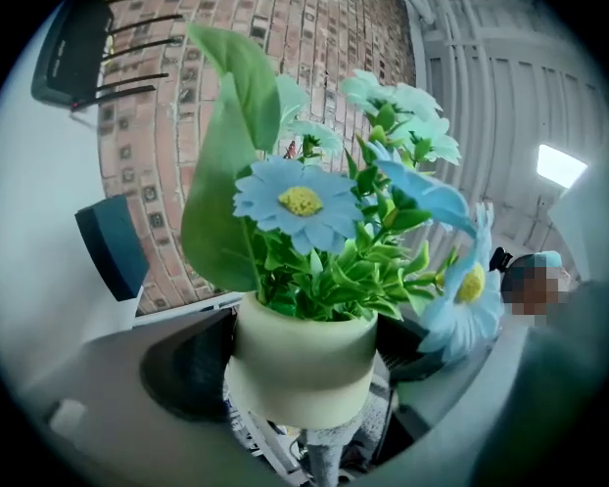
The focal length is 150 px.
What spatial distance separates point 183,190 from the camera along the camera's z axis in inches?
13.29

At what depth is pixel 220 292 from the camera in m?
0.55

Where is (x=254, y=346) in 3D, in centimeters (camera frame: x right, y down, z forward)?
(-2.6, 5.3, 6.5)

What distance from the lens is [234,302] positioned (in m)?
0.53

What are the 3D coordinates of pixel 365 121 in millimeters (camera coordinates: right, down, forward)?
(294, -587, 556)

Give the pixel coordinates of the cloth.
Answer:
[326,451]

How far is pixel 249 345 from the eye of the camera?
0.07 m

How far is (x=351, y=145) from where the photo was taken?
57.7cm

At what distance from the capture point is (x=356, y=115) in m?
0.52

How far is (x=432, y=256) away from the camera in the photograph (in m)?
1.13

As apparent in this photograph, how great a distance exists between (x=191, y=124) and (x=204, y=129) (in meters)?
0.04

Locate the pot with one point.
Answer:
[301,368]

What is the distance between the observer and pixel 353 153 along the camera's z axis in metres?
0.60
